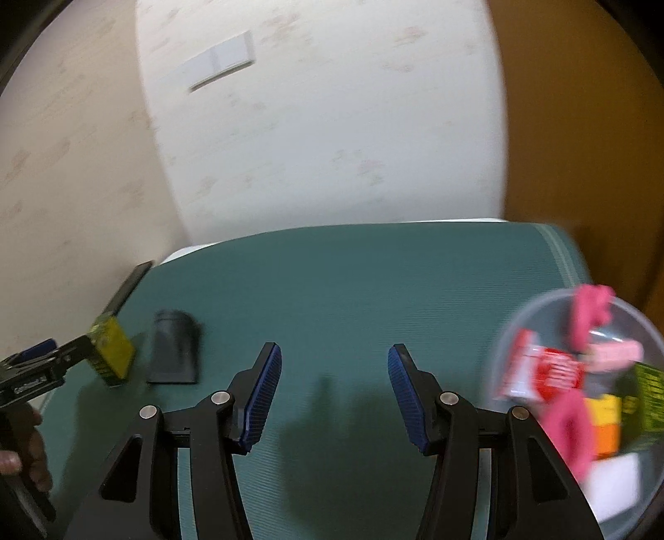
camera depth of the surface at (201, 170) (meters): 0.526
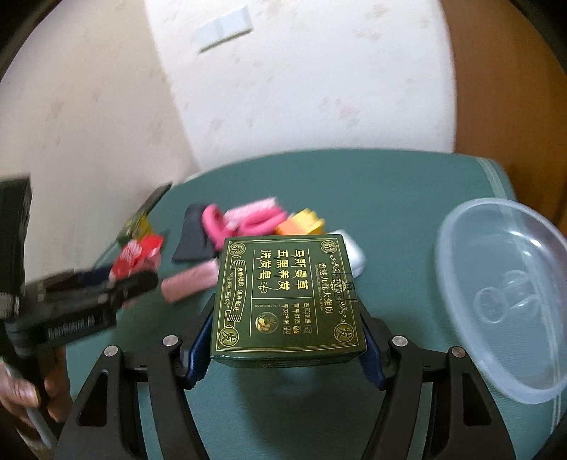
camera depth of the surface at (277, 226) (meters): 0.232
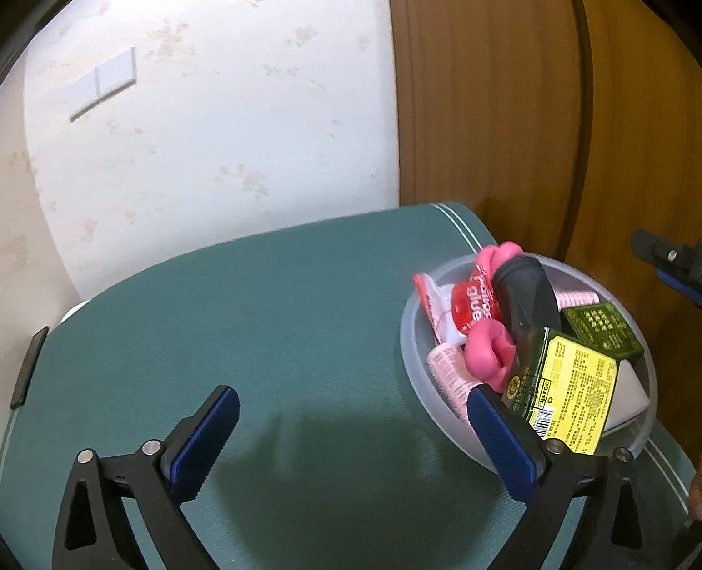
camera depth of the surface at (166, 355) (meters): 0.223
